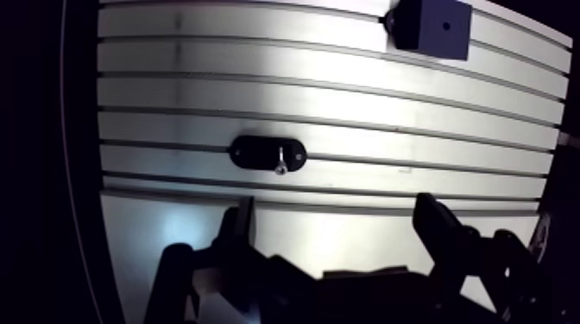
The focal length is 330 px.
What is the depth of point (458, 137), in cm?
46.2
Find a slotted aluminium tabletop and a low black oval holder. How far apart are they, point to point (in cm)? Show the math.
Slotted aluminium tabletop: pixel (164, 94), depth ≈ 42.5 cm
Low black oval holder: pixel (255, 152), depth ≈ 44.4 cm
Gap in the image plane ≈ 14.8 cm
Depth gap = 44.4 - 42.5 = 1.9 cm
Distance = √(gap in the image plane² + depth gap²) = √(14.8² + 1.9²) = 14.9 cm
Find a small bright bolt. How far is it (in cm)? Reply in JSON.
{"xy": [280, 161], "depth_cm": 41.5}
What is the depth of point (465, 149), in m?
0.46
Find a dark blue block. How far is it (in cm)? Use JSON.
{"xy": [415, 31], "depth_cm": 35.1}
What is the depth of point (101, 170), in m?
0.46
